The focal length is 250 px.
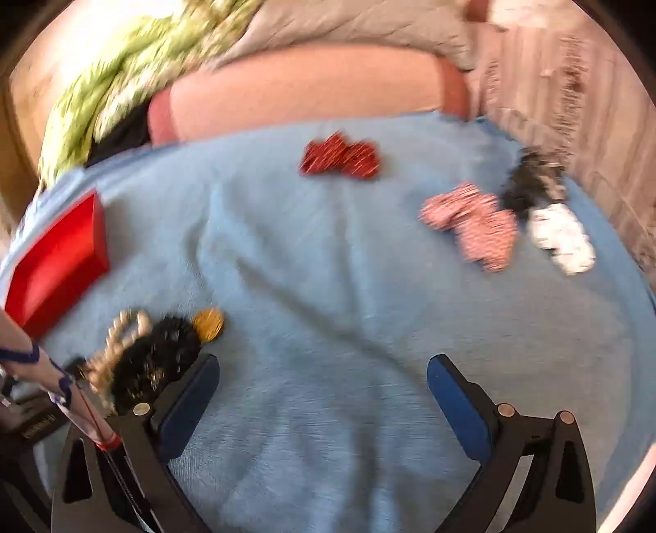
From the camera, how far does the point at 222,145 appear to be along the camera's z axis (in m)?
0.378

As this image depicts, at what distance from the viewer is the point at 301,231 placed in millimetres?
214

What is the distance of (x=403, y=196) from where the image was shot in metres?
0.241

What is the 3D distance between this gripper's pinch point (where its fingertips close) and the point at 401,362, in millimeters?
45

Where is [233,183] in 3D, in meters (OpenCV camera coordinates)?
(-0.110, -0.121, 0.277)

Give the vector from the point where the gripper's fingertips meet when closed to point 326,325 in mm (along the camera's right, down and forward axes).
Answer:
(1, -10, 26)

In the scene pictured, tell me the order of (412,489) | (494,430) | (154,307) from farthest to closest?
(154,307) > (412,489) > (494,430)

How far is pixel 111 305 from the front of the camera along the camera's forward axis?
0.171 metres

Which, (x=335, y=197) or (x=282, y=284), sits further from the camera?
(x=335, y=197)

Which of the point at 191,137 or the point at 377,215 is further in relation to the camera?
the point at 191,137

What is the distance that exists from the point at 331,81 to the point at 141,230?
46.6 centimetres

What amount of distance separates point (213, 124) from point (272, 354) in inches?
21.17

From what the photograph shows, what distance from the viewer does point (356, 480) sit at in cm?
9.4

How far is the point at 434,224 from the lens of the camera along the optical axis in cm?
19.2

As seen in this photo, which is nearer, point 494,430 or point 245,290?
point 494,430

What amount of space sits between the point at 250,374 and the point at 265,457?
5.0 cm

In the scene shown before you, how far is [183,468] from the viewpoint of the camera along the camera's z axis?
3.75 inches

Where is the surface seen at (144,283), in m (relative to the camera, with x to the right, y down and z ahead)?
(-0.163, 0.000, 0.186)

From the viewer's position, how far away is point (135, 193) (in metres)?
0.305

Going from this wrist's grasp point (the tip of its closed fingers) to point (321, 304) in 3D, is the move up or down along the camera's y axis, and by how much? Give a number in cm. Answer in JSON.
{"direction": "up", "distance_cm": 2.2}

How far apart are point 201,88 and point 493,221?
0.599 metres

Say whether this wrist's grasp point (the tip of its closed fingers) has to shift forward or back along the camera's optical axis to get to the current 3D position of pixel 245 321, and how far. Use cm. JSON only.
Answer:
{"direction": "forward", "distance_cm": 3.1}

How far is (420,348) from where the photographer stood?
0.142 meters

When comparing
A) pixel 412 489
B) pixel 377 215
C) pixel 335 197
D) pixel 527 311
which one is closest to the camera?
pixel 412 489

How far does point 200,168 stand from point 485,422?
1.371ft

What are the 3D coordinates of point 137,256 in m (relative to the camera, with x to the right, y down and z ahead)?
(-0.195, -0.028, 0.211)

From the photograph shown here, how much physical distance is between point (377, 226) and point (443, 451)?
179 millimetres
